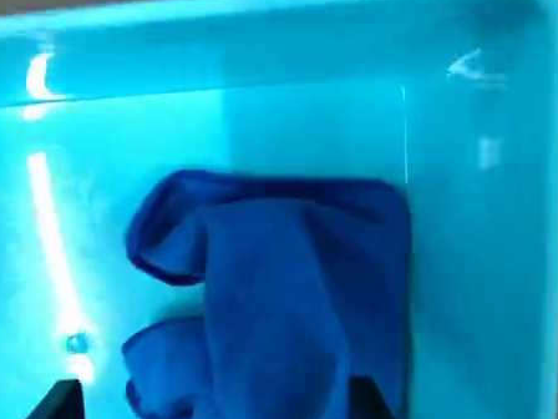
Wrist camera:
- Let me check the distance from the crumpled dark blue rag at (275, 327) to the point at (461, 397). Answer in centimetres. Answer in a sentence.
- The direct distance between the crumpled dark blue rag at (275, 327) and the point at (461, 397) works out to 6.5 centimetres.
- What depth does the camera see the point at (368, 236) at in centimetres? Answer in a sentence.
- Along the camera's viewing axis, the point at (368, 236) is 18.9 centimetres out.
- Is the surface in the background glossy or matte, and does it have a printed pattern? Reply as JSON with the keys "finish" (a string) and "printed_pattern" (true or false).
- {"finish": "glossy", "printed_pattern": false}
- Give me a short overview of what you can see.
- A crumpled dark blue cloth lies in a shiny turquoise bin or tray. Bright reflections show on the bin's floor and sides, and the black tips of my gripper are visible at the bottom edge.
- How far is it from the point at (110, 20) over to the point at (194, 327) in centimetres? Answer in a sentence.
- In the real scene, the point at (110, 20) and the point at (194, 327) are separated by 13.2 centimetres, point to point.
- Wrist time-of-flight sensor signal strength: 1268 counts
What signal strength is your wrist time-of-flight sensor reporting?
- My wrist time-of-flight sensor is reporting a signal strength of 1268 counts.
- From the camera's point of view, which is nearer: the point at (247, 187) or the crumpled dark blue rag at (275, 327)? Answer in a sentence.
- Looking at the point at (247, 187) and the crumpled dark blue rag at (275, 327), the camera sits closer to the crumpled dark blue rag at (275, 327).
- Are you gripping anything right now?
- No, my jaws are apart with nothing gripped between them, though the right tip is at the dark blue cloth.
